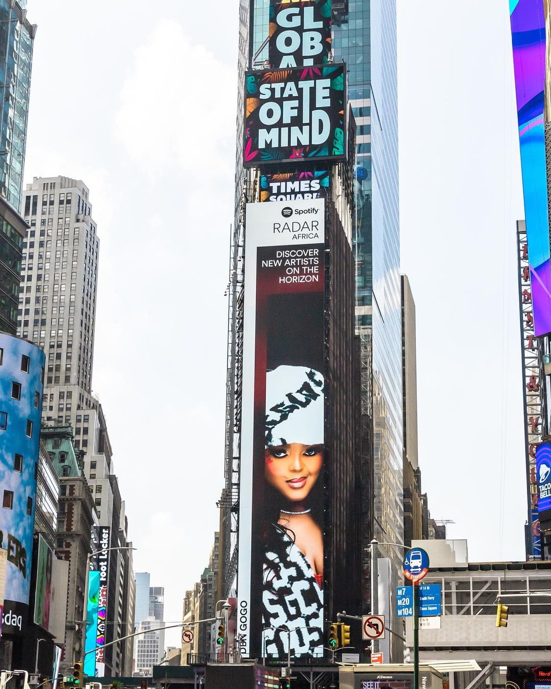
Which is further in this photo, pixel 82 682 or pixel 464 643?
pixel 464 643

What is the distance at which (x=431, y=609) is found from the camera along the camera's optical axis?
36969 mm

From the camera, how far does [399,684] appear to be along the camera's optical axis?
43938mm

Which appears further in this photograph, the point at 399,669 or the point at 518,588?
the point at 518,588

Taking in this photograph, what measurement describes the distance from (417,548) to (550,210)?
43.9 m

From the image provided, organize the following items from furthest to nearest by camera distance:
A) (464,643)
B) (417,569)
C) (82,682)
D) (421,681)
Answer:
(464,643), (82,682), (421,681), (417,569)

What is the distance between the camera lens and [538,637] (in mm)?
62062

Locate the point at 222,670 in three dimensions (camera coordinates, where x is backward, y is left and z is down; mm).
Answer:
(-46875, 2260, 13807)

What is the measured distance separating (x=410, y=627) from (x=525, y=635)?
689 cm

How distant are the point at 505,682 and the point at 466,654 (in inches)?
383

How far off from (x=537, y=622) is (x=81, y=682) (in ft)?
88.1

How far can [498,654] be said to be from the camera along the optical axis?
6225cm

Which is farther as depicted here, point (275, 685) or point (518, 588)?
point (518, 588)

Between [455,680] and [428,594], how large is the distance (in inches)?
1397

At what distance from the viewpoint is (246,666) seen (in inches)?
1845

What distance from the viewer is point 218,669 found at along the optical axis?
46.9 meters

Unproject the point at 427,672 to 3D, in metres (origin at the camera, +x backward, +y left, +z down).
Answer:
(-43.56, -5.98, 12.93)

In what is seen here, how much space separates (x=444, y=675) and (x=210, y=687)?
1455 centimetres

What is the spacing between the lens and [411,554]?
1496 inches

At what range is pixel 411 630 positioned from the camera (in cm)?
6819

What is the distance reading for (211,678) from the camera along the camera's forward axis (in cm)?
4678

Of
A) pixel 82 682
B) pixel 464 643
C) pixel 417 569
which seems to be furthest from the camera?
pixel 464 643

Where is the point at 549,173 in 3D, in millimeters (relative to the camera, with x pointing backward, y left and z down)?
(-79312, -19629, -12275)
